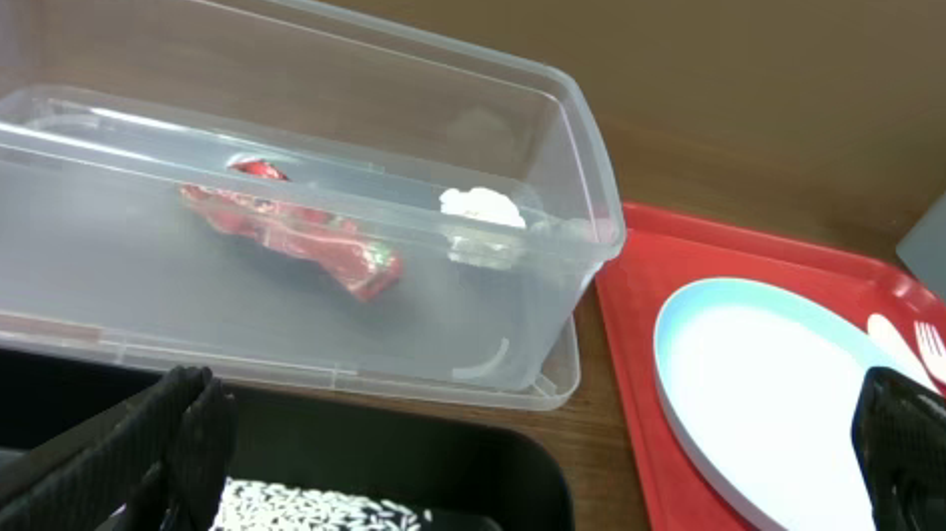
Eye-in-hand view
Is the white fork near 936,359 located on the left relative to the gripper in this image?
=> no
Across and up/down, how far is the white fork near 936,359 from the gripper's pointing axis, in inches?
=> 10.6 to the right, 9.4 down
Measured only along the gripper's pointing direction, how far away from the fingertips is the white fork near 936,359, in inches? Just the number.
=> 10.6
